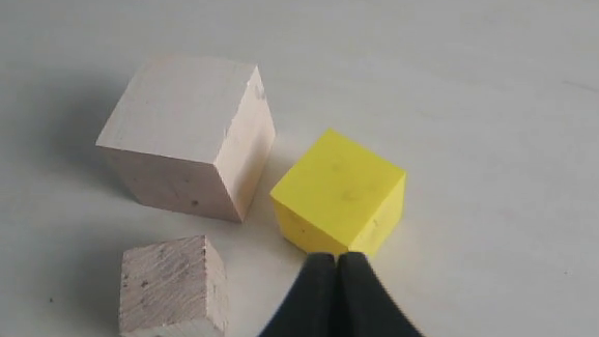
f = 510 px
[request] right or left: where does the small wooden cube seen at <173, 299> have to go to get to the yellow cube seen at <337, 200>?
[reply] Right.
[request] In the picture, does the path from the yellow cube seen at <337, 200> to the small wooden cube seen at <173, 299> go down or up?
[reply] Down.
